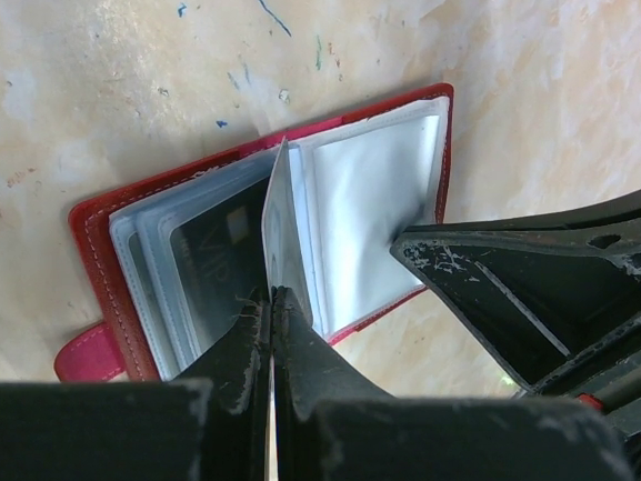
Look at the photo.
Please tell me the depth of pixel (262, 12) as seen from the camera. Reply in plain English. Seen from the camera, pixel (262, 12) lies at a depth of 6 inches.
Checking: how far is pixel (482, 383) from my camera right now? Reply in plain English. The scene depth at pixel (482, 383) is 14 inches.
Pixel (419, 18) is how far from the camera? Reply in plain English. The image puts pixel (419, 18) at a depth of 8 inches.
Report the depth value at pixel (288, 311). Reply in plain English. As far as I can tell, pixel (288, 311) is 5 inches from the camera.
I'm wondering how far pixel (419, 18) is from pixel (262, 12). Reply in plain English. The direct distance between pixel (262, 12) and pixel (419, 18) works out to 3 inches.
How far does the camera sit from pixel (570, 378)? Reply in plain English. Pixel (570, 378) is at a depth of 7 inches.
